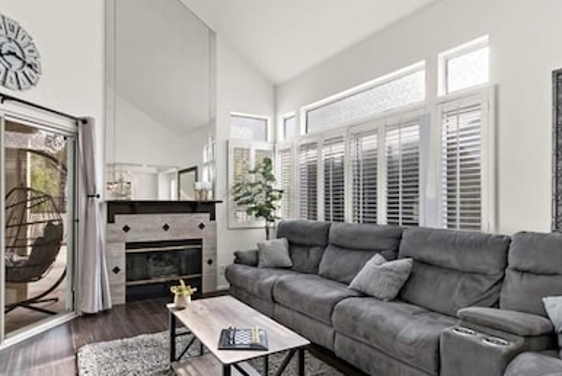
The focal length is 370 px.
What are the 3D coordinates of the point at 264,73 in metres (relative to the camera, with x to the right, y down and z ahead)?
(-0.29, -1.67, 5.38)

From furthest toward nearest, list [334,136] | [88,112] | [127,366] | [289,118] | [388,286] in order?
[289,118] → [334,136] → [88,112] → [388,286] → [127,366]

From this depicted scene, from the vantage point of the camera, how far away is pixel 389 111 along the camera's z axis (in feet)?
12.7

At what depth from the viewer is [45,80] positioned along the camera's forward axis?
10.3ft

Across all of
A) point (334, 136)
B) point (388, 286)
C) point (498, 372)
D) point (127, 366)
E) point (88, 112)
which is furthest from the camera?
point (334, 136)

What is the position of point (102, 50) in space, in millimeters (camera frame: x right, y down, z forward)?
(-2077, -1581, 3988)

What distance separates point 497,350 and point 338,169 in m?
2.78

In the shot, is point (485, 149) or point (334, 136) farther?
point (334, 136)

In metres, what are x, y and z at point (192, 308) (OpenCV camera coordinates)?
(-0.64, 0.85, 2.51)

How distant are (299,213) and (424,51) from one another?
2478 mm

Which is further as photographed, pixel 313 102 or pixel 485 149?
pixel 313 102

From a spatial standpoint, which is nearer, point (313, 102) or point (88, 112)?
point (88, 112)

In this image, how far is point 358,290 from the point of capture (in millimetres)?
3137

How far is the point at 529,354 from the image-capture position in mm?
1924

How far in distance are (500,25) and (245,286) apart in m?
3.19

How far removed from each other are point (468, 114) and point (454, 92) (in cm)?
23

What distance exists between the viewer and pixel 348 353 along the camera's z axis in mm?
2688

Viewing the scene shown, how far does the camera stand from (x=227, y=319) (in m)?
2.31

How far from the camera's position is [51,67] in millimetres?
3226

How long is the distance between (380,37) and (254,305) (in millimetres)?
3080

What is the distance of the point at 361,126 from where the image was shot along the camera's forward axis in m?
4.17

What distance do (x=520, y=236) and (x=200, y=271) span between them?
3.43 meters

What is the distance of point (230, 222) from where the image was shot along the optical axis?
505cm
